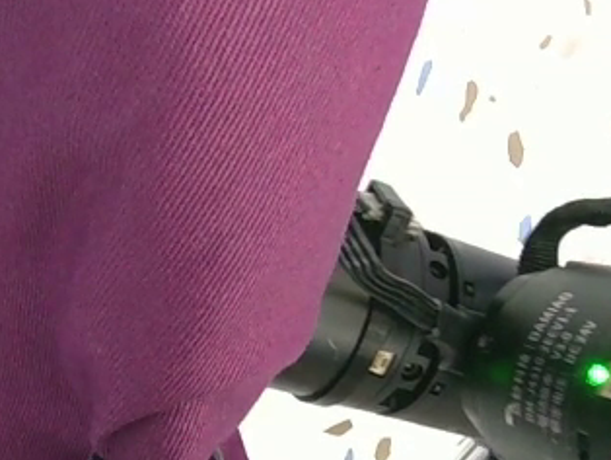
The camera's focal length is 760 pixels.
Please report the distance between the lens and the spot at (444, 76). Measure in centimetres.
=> 36.3 cm
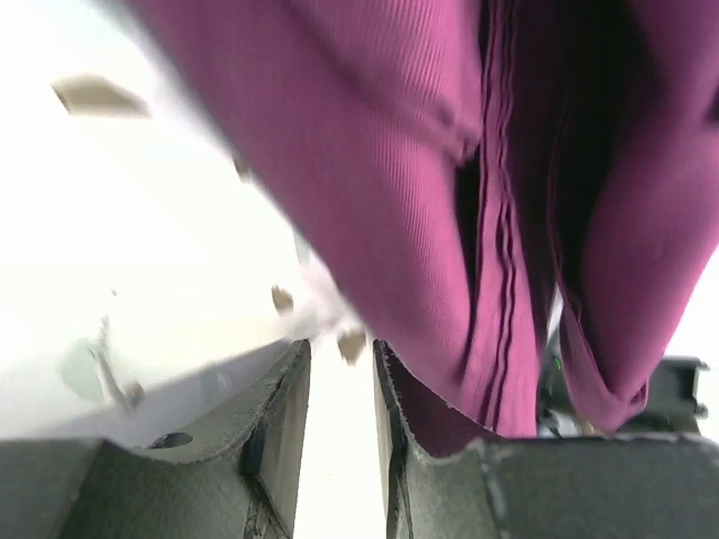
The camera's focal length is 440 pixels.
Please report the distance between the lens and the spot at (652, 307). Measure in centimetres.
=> 14.4 cm
